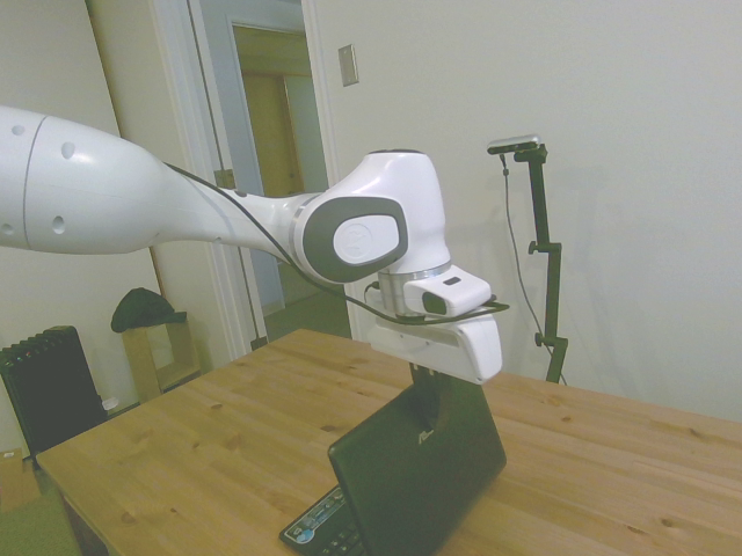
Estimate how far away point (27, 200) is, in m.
0.340
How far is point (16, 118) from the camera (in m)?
0.332
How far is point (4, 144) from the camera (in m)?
0.318
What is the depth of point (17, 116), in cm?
33.4
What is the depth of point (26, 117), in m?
0.337
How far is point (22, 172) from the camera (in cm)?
32.1
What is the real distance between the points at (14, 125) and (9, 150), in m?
0.022
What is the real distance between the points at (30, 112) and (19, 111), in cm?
0.7
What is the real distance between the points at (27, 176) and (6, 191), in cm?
1.9
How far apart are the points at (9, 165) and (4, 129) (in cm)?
2.8
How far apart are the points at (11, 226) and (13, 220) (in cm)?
0.6
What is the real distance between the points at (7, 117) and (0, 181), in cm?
5.1
